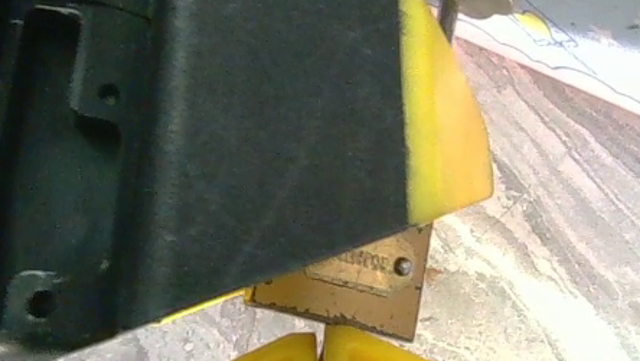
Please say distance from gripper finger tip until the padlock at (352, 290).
12 millimetres
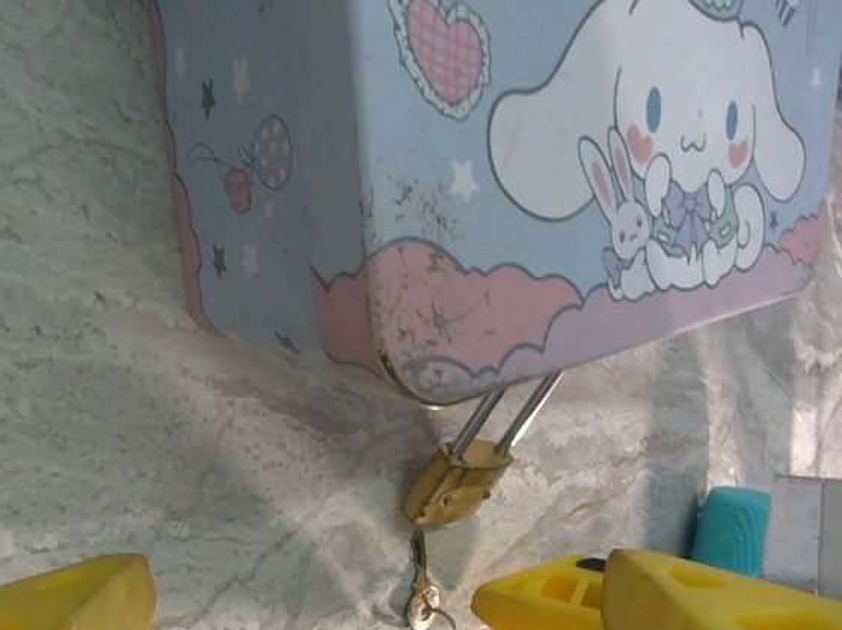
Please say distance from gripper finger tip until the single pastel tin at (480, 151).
68 millimetres
